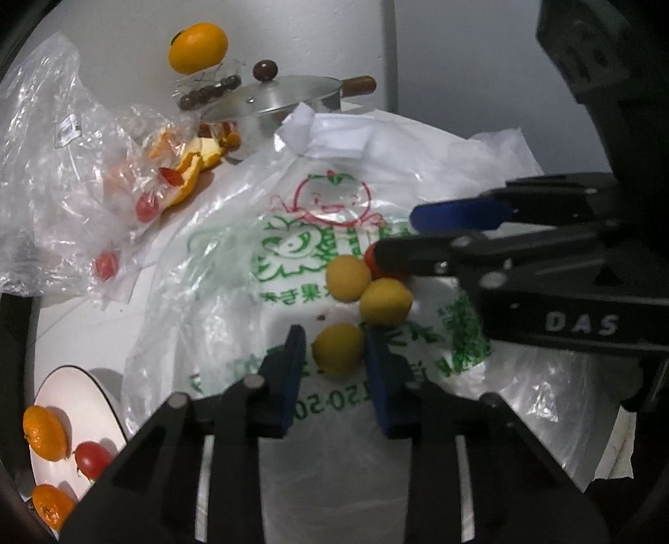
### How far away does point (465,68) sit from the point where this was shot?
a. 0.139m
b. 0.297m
b

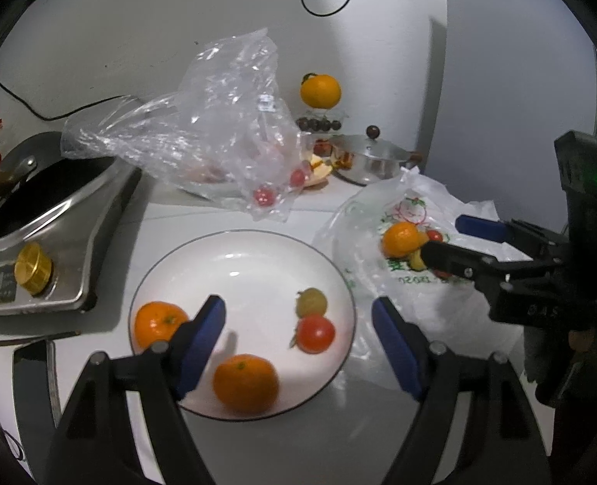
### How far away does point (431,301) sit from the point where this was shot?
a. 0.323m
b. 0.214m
b

